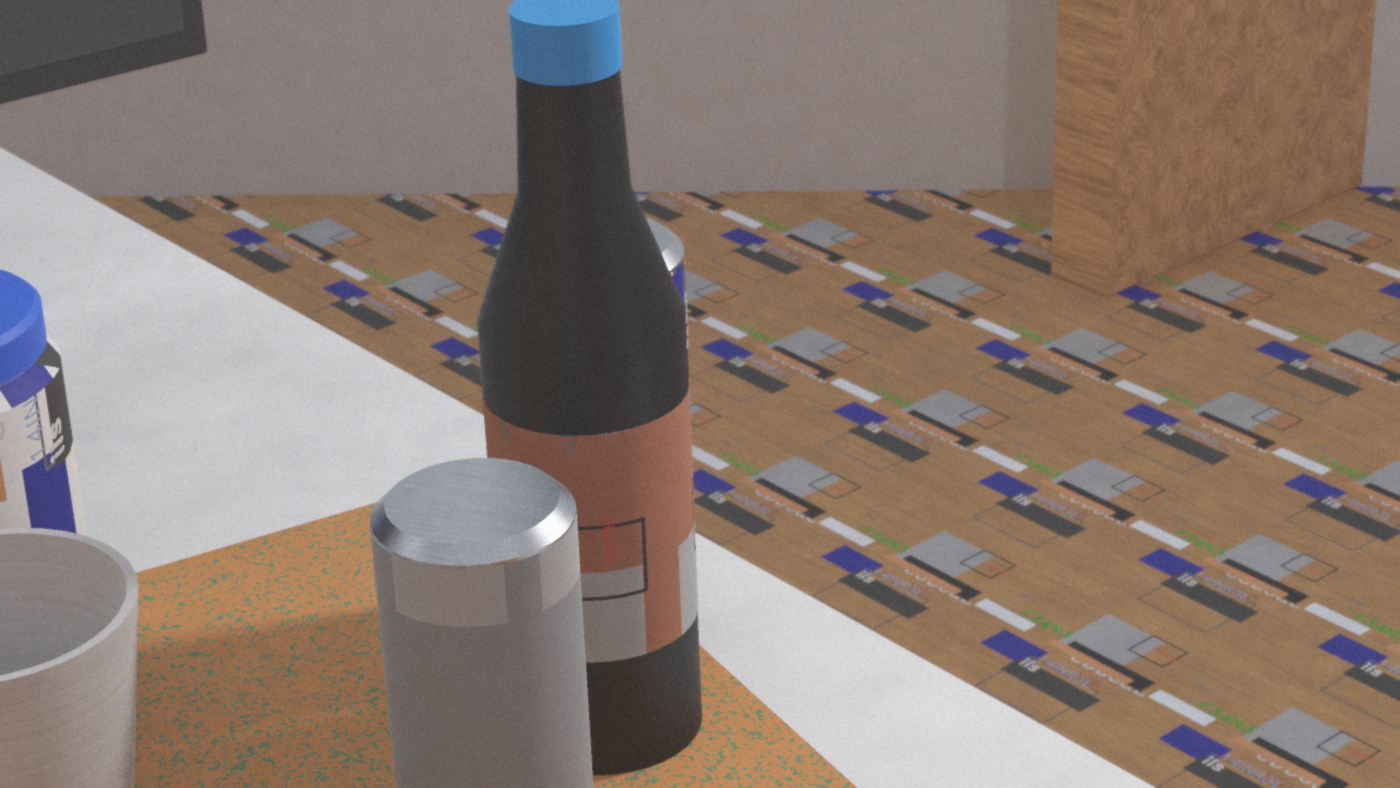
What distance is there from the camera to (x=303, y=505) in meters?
1.02

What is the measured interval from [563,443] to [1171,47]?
2521 mm

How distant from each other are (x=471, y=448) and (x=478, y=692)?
1.058ft

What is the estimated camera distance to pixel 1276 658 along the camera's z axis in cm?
262.7

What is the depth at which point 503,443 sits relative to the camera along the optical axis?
0.82 metres

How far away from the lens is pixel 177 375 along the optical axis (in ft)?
3.65

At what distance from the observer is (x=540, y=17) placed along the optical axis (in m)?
0.78

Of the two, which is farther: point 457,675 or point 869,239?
point 869,239

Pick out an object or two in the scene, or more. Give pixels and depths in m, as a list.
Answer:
- bottle (598, 379): 0.804 m

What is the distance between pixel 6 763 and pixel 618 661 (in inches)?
7.08

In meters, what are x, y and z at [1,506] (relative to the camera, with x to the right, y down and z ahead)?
(-0.200, 0.032, 0.826)

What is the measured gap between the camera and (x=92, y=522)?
1.01 metres

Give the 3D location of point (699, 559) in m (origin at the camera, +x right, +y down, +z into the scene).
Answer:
(0.000, 0.056, 0.977)

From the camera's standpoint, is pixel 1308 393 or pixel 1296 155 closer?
pixel 1308 393

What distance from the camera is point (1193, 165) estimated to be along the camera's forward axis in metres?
3.33

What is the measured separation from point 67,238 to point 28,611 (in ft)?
1.42

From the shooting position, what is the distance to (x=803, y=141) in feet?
11.78

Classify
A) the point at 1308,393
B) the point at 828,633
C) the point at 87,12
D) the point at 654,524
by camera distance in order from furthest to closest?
the point at 1308,393
the point at 87,12
the point at 828,633
the point at 654,524
